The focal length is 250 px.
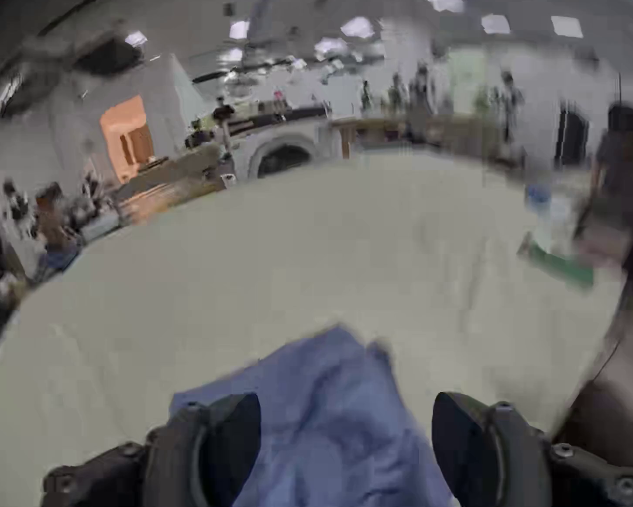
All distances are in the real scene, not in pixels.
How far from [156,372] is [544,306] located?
0.552 metres

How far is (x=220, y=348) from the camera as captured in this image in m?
0.273

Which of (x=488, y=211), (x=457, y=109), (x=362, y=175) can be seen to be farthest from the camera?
(x=457, y=109)

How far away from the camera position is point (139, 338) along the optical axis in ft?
0.963

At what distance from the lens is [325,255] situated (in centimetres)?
42.0

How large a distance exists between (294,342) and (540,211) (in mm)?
779

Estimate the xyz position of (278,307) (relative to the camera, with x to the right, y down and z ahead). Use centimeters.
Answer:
(-5.2, 7.1, 32.5)

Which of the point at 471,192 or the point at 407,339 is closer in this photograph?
the point at 407,339

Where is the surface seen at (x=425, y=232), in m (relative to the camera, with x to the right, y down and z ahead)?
(0.213, -0.045, 0.458)

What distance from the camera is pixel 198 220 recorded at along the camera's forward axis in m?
0.653

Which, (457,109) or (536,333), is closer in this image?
(536,333)

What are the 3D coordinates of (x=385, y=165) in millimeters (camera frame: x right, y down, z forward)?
(263, -350, 919)

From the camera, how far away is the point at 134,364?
0.254 m

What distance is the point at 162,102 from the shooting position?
4.341 meters

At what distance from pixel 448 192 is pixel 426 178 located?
132mm

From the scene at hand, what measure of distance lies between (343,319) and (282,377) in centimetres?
10.5

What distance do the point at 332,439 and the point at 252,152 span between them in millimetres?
1411

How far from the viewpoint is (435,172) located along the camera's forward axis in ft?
2.744

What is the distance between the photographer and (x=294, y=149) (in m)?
1.418

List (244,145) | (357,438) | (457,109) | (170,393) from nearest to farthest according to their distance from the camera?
(357,438) < (170,393) < (244,145) < (457,109)

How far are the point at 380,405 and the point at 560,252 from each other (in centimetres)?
51.7

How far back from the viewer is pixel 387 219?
0.516 m

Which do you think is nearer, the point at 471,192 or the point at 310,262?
the point at 310,262
